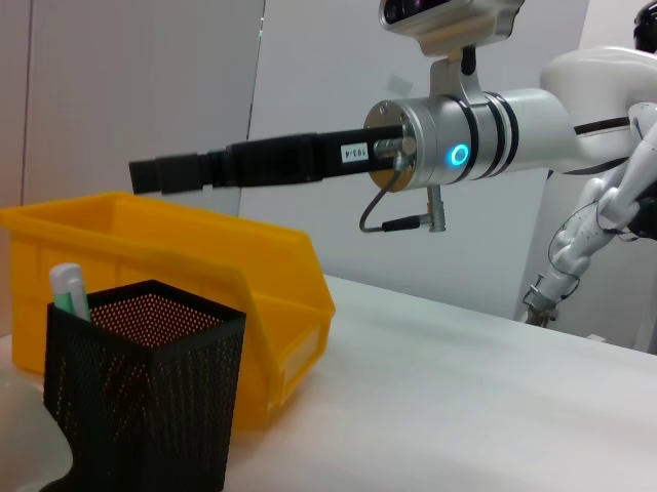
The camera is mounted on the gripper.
Input: What's the z-distance of the spot at (x=351, y=409) from the camera? Use cm. Leave out the unit.
Output: 48.3
Input: Guess how far the spot at (x=536, y=221) is from the lens. Use cm. Leave out the unit.
Output: 79.7
Input: Identify whichever of the spot at (x=604, y=229) and the spot at (x=185, y=150) lies farther from the camera.
Output: spot at (x=604, y=229)
